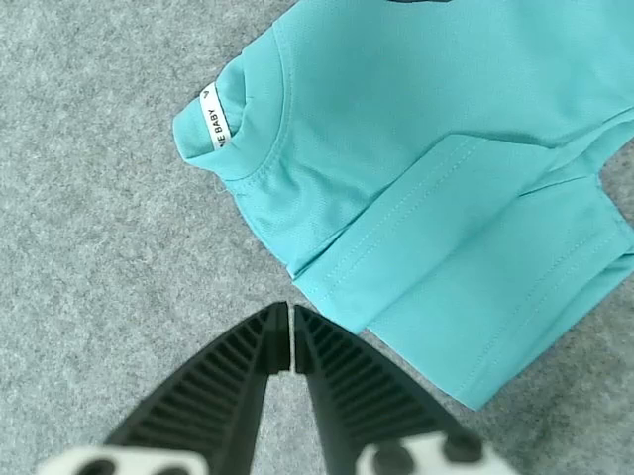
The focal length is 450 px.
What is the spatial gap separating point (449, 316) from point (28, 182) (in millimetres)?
235

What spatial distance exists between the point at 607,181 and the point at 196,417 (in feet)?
0.678

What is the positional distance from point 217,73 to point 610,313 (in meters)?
0.224

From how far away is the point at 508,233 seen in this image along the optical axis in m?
0.212

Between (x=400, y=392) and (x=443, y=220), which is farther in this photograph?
(x=443, y=220)

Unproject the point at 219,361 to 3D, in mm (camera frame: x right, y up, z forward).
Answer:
(-21, -30, 104)

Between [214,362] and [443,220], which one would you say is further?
[443,220]

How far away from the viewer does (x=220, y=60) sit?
0.220m

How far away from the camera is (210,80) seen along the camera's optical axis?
221 mm

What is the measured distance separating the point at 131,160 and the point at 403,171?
5.47 inches

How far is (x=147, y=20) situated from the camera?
0.216 meters

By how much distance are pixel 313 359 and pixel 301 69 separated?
0.132 metres

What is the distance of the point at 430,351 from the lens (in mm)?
228

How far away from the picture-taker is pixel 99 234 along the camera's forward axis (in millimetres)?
249

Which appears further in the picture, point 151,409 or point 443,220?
point 443,220

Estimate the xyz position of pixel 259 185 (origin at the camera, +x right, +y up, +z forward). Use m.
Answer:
(-0.023, 0.022, 0.208)

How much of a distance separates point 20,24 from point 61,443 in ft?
0.801

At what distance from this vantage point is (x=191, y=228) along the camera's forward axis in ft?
0.783

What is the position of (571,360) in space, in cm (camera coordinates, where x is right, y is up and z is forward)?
(13.2, -6.4, 22.8)

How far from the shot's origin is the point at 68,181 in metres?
0.245

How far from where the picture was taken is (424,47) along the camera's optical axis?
196 mm
